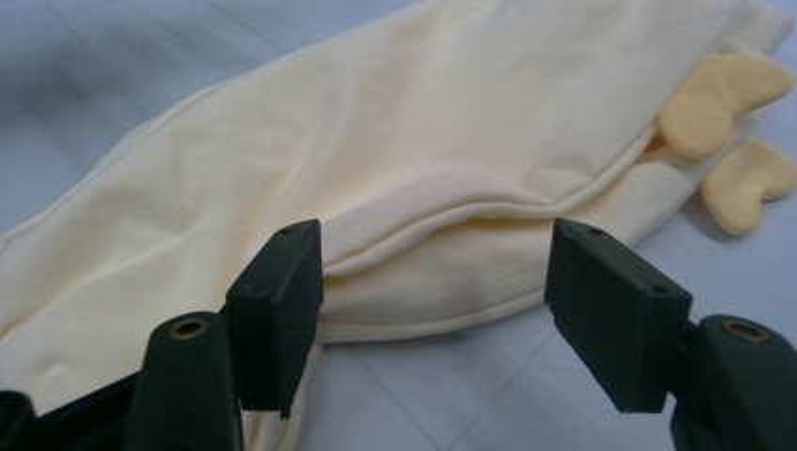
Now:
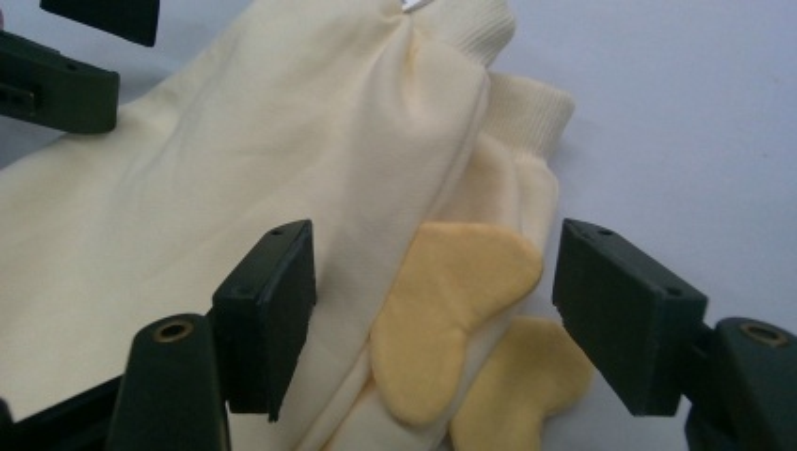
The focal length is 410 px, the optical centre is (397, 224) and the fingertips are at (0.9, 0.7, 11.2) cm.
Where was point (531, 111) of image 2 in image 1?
[763, 22]
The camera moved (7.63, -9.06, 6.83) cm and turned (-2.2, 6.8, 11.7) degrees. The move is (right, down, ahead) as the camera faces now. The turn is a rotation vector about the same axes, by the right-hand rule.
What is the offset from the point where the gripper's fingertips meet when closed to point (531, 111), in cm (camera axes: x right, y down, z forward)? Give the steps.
Same point in image 1: (763, 22)
Lens distortion: small
Without the rotation = (763, 22) rotated by (2.2, -6.8, -11.7) degrees = (645, -41)
Shift in y = -41 - 111 = -152 px
Pixels from centre = -41 - 224 = -265 px
Depth = (focal length * move down - pixels from centre * move ahead) / shift = (410 * (-9.06) - (-265) * 6.83) / (-152) = (-3714.6 - (-1809.95)) / (-152) = -1904.65 / (-152) = 12.5 cm
Right of the camera = (x - centre x) * depth / focal length = (531 - 397) * 12.5 / 410 = 4.1 cm
Down from the camera = (y - centre y) * depth / focal length = (111 - 224) * 12.5 / 410 = -3.4 cm
From the fingertips = (right, down, depth) - fingertips = (4.1, -3.4, 12.5) - (0.9, 0.7, 11.2) = (3.2, -4.1, 1.3) cm
Is that point where the fingertips would close? no
